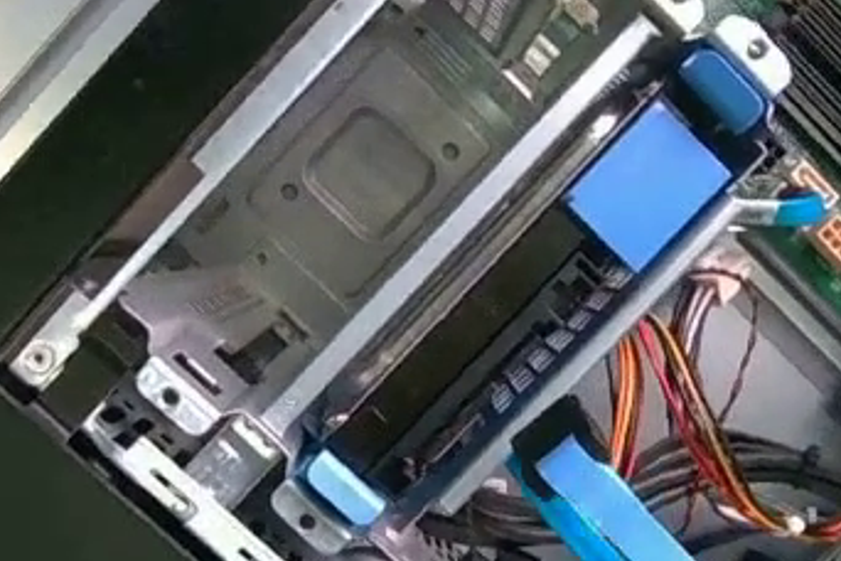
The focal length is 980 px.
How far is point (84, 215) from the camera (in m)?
0.175
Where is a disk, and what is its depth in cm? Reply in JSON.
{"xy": [488, 340], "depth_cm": 20.2}
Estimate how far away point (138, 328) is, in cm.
19.2
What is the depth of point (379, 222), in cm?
35.5
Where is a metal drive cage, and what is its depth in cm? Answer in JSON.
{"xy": [347, 166], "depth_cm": 35.2}
